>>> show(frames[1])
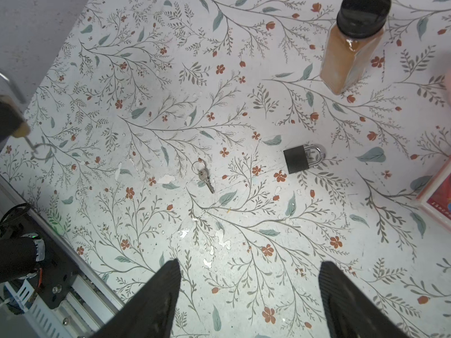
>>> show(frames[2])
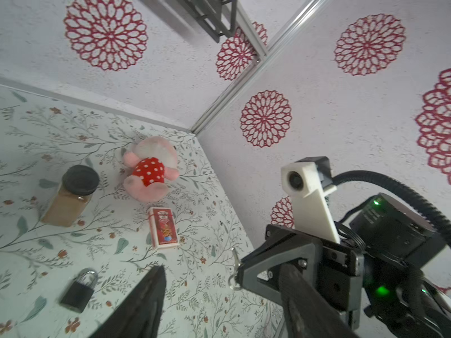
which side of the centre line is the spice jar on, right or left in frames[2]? Left.
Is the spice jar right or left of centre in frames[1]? Right.
